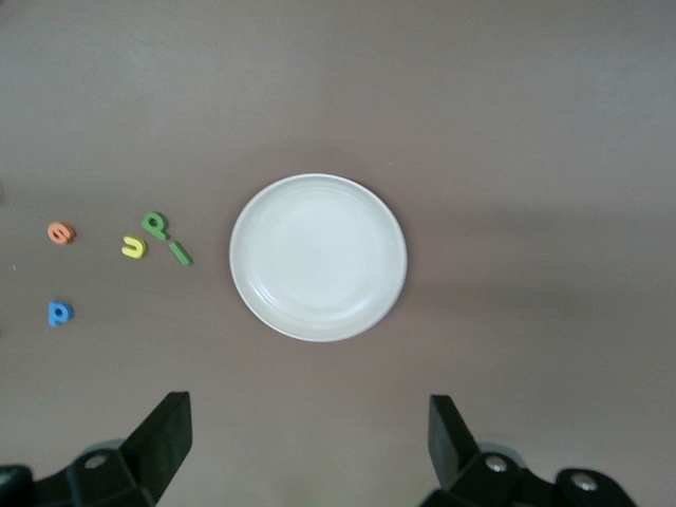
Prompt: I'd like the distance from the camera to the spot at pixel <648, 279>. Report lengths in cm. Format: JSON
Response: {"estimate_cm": 47.0}

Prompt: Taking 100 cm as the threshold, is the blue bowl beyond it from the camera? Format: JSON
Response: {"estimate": null}

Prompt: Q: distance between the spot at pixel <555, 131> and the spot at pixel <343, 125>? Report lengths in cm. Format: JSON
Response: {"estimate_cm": 22.5}

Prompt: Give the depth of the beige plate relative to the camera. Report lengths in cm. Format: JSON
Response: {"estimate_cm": 48.3}

